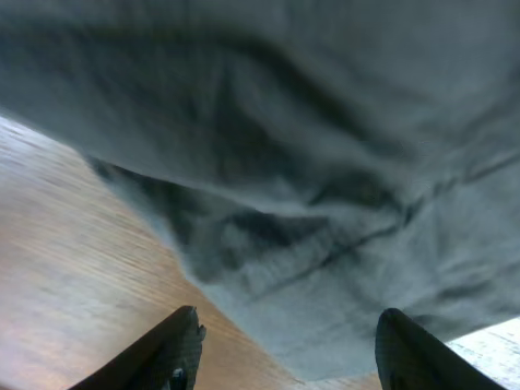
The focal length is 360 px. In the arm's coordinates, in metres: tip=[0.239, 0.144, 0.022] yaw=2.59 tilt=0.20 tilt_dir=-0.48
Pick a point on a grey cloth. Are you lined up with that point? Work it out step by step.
Grey cloth: pixel (302, 197)
Spot straight below the gripper: (305, 258)
Offset right in the picture ≈ -0.002 m
Offset up in the picture ≈ 0.024 m
Picture right, in the arm's axes = (cos(yaw), sin(yaw)) = (cos(2.59), sin(2.59)) = (-0.852, 0.524)
Picture up, in the arm's axes = (-sin(yaw), cos(yaw)) = (-0.524, -0.852)
Move = offset right · picture right + offset up · picture up = -0.002 · (-0.852, 0.524) + 0.024 · (-0.524, -0.852) = (-0.011, -0.021) m
Goal = tip + move = (0.239, 0.144) + (-0.011, -0.021) = (0.228, 0.123) m
Distance to move = √((-0.011)² + (-0.021)²) = 0.024 m
Lined up (within 0.02 m)? 0.024 ≥ 0.02, so no
